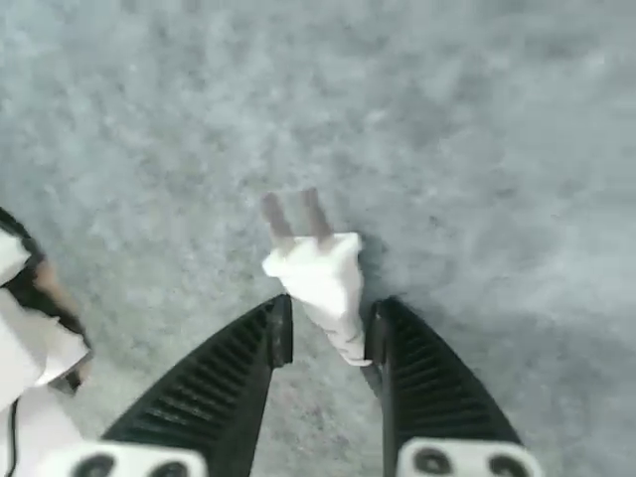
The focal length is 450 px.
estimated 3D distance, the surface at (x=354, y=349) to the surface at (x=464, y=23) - 3.2 in
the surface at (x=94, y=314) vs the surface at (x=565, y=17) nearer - the surface at (x=565, y=17)
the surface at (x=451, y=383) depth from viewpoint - 3.6 in
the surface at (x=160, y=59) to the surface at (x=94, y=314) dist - 5.1 in
